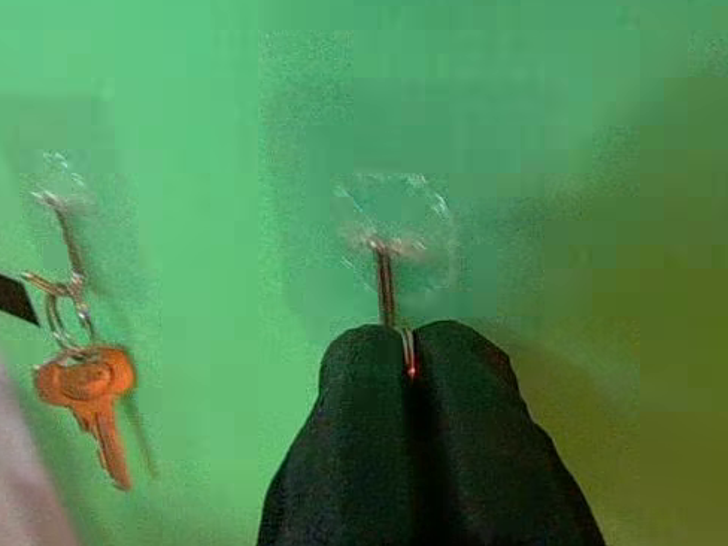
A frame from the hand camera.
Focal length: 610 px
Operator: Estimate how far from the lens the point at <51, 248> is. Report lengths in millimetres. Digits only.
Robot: 187
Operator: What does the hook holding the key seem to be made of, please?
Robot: Shiny metal
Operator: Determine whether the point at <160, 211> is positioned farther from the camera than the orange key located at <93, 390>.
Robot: nope
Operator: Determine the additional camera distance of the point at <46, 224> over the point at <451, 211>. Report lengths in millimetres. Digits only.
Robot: 84
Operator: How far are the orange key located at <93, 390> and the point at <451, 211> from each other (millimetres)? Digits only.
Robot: 126
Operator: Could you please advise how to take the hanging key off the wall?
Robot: Grip it gently and lift its ring off the hook
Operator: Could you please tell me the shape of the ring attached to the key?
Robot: Round, like a loop
